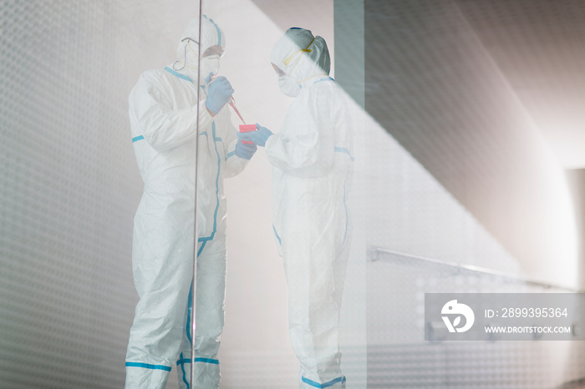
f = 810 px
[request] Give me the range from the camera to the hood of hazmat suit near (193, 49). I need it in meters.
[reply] 3.6 m
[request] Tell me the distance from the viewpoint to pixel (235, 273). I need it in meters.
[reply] 3.4 m
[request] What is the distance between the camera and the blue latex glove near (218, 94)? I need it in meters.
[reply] 3.4 m
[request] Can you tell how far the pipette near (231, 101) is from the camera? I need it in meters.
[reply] 3.4 m
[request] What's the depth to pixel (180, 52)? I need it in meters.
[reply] 3.6 m
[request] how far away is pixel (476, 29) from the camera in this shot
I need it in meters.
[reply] 3.2 m
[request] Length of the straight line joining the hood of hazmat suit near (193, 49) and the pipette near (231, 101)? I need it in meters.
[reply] 0.3 m
